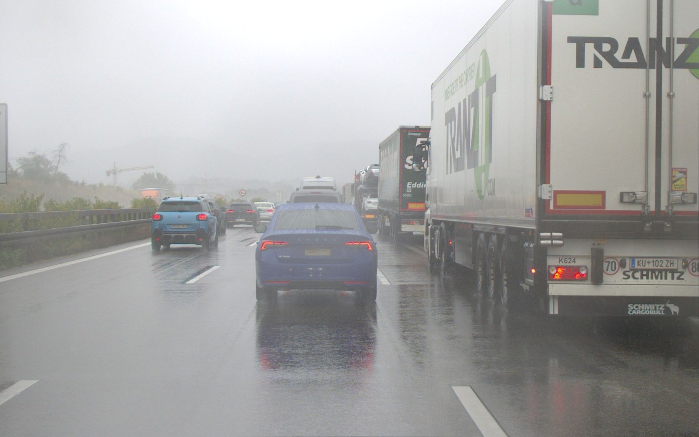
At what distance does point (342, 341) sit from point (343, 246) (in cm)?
128

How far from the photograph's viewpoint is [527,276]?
43.5 ft

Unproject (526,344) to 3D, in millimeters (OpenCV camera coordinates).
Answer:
(1921, 1380, 13322)

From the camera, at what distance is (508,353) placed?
13.2m

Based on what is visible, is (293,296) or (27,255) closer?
(293,296)

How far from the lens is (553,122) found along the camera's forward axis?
13.2m

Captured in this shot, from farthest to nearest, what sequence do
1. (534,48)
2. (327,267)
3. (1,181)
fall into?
(1,181), (327,267), (534,48)

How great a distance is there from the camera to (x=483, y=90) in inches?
521

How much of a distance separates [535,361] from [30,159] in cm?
2061

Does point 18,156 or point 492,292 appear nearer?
point 492,292

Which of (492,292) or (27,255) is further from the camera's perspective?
(27,255)

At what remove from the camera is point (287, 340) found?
55.9 ft

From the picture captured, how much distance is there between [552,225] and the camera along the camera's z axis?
1322 cm

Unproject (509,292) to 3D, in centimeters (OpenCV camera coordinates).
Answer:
(172, 83, 1324)

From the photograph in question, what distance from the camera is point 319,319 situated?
55.8ft

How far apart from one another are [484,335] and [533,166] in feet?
6.06

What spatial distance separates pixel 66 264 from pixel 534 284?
1730 centimetres

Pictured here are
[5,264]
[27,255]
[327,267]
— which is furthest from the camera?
[27,255]

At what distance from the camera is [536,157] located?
13.3 m

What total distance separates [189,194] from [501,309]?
77.5 ft

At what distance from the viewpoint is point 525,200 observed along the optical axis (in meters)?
13.2

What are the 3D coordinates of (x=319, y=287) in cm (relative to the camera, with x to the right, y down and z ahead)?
(-38, 100, 1705)

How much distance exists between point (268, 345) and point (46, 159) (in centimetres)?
1578
